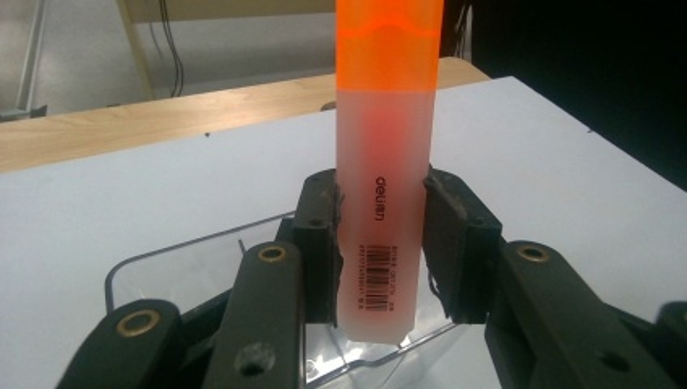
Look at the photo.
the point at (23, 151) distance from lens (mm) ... 307
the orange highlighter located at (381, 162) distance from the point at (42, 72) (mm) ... 2053
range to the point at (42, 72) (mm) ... 1548
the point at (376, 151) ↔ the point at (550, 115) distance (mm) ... 412
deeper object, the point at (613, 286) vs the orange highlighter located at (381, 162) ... point at (613, 286)
